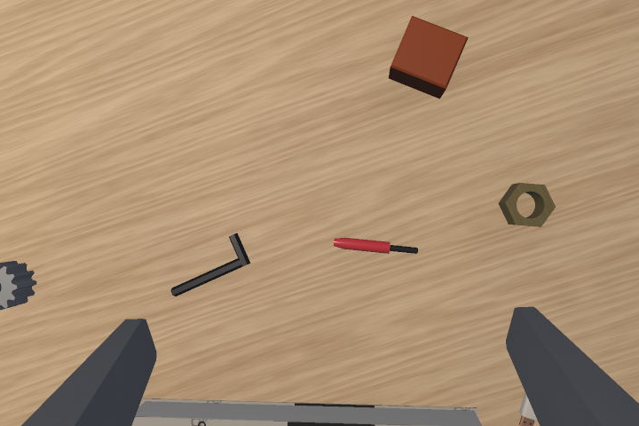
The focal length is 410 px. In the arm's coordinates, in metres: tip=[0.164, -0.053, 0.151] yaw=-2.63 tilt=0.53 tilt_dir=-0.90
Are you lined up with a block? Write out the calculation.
Block: pixel (427, 57)
Going straight down, the gripper lands at: (350, 266)
Offset right in the image ≈ 0.050 m
Offset up in the image ≈ 0.126 m
Image right, in the arm's axes = (cos(yaw), sin(yaw)) = (cos(-2.63), sin(-2.63)) = (-0.872, -0.490)
Image up, in the arm's axes = (-sin(yaw), cos(yaw)) = (0.490, -0.872)
Move = offset right * image right + offset up * image up = 0.050 * (-0.872, -0.490) + 0.126 * (0.490, -0.872) = (0.018, -0.134) m
New position = tip + move = (0.164, -0.053) + (0.018, -0.134) = (0.182, -0.187) m
Length of the move = sqrt(0.018^2 + (-0.134)^2) = 0.135 m
Lined up (within 0.02 m)? 0.135 >= 0.02, so no
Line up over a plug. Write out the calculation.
Plug: pixel (371, 246)
Going straight down, the gripper lands at: (350, 266)
Offset right in the image ≈ 0.015 m
Offset up in the image ≈ 0.014 m
Image right, in the arm's axes = (cos(yaw), sin(yaw)) = (cos(-2.63), sin(-2.63)) = (-0.872, -0.490)
Image up, in the arm's axes = (-sin(yaw), cos(yaw)) = (0.490, -0.872)
Move = offset right * image right + offset up * image up = 0.015 * (-0.872, -0.490) + 0.014 * (0.490, -0.872) = (-0.006, -0.020) m
New position = tip + move = (0.164, -0.053) + (-0.006, -0.020) = (0.158, -0.073) m
Length of the move = sqrt((-0.006)^2 + (-0.020)^2) = 0.021 m
Lined up before the move (within 0.02 m)? 0.021 >= 0.02, so no
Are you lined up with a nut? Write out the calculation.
Nut: pixel (540, 201)
Going straight down, the gripper lands at: (350, 266)
Offset right in the image ≈ 0.118 m
Offset up in the image ≈ 0.039 m
Image right, in the arm's axes = (cos(yaw), sin(yaw)) = (cos(-2.63), sin(-2.63)) = (-0.872, -0.490)
Image up, in the arm's axes = (-sin(yaw), cos(yaw)) = (0.490, -0.872)
Move = offset right * image right + offset up * image up = 0.118 * (-0.872, -0.490) + 0.039 * (0.490, -0.872) = (-0.084, -0.092) m
New position = tip + move = (0.164, -0.053) + (-0.084, -0.092) = (0.080, -0.145) m
Length of the move = sqrt((-0.084)^2 + (-0.092)^2) = 0.125 m
Lined up (within 0.02 m)? 0.125 >= 0.02, so no
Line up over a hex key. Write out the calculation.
Hex key: pixel (217, 271)
Going straight down, the gripper lands at: (350, 266)
Offset right in the image ≈ -0.086 m
Offset up in the image ≈ -0.001 m
Image right, in the arm's axes = (cos(yaw), sin(yaw)) = (cos(-2.63), sin(-2.63)) = (-0.872, -0.490)
Image up, in the arm's axes = (-sin(yaw), cos(yaw)) = (0.490, -0.872)
Move = offset right * image right + offset up * image up = -0.086 * (-0.872, -0.490) + (-0.001) * (0.490, -0.872) = (0.075, 0.043) m
New position = tip + move = (0.164, -0.053) + (0.075, 0.043) = (0.239, -0.010) m
Length of the move = sqrt(0.075^2 + 0.043^2) = 0.086 m
Lined up before the move (within 0.02 m)? 0.086 >= 0.02, so no
